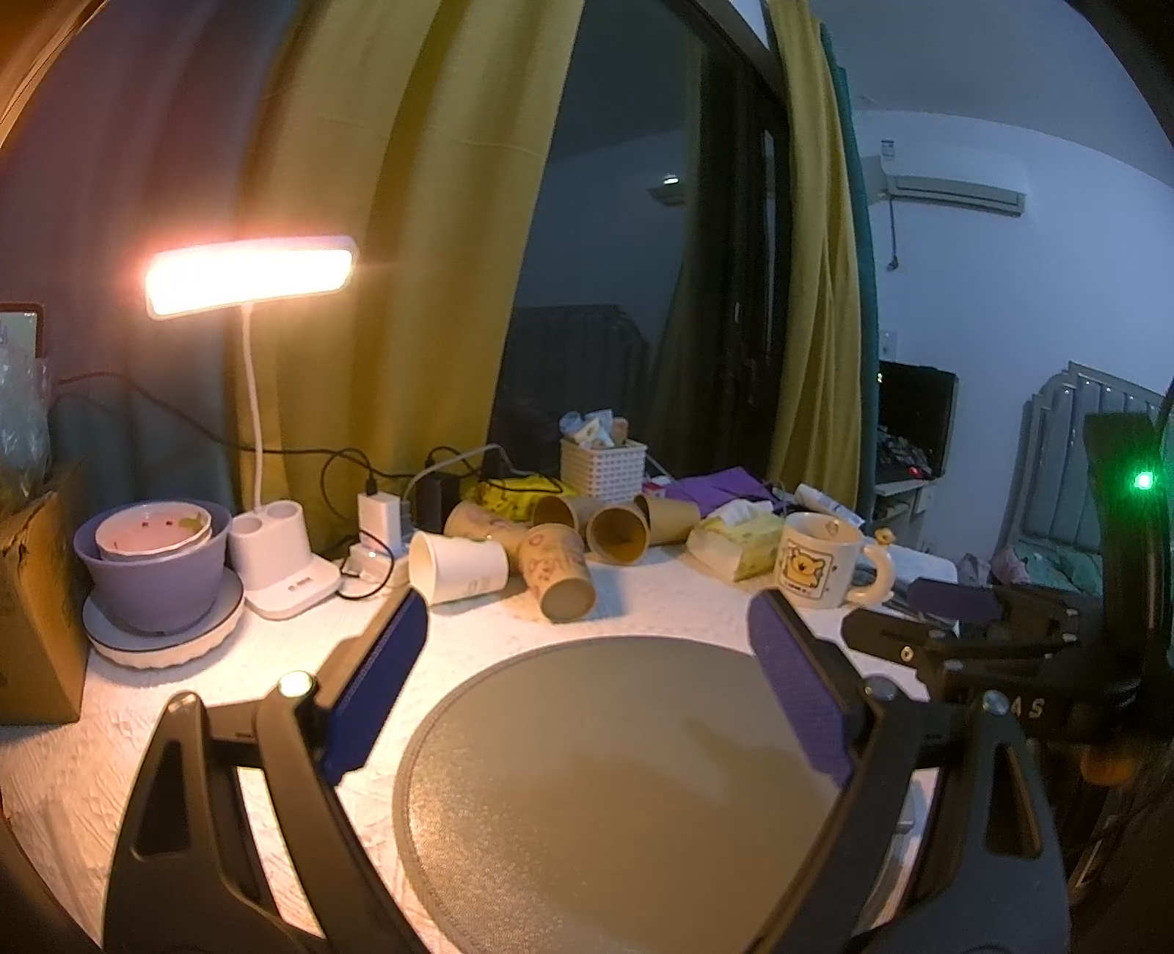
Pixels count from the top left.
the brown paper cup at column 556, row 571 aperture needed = 59 mm
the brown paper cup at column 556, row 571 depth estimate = 398 mm
